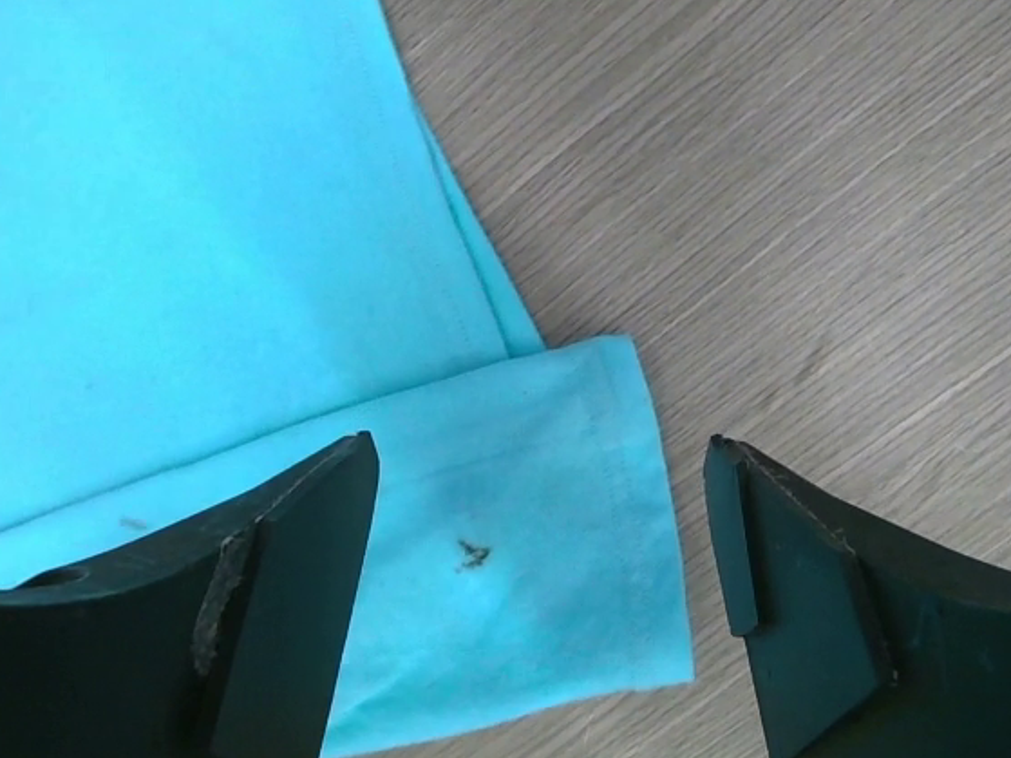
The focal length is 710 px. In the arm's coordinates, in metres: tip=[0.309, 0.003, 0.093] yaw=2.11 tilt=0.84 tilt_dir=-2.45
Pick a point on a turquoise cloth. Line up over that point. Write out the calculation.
Turquoise cloth: at (236, 265)
Spot straight below the gripper: (585, 420)
Error right in the picture ≈ -0.119 m
Error up in the picture ≈ 0.049 m
Picture right, in the arm's axes = (cos(yaw), sin(yaw)) = (cos(2.11), sin(2.11)) = (-0.513, 0.858)
Picture up, in the arm's axes = (-sin(yaw), cos(yaw)) = (-0.858, -0.513)
Move = error right × picture right + error up × picture up = -0.119 × (-0.513, 0.858) + 0.049 × (-0.858, -0.513) = (0.019, -0.127) m
Goal = tip + move = (0.309, 0.003) + (0.019, -0.127) = (0.328, -0.124) m
Length of the move = √(0.019² + (-0.127)²) = 0.128 m
Lined up to begin with (within 0.02 m)? 0.128 ≥ 0.02, so no
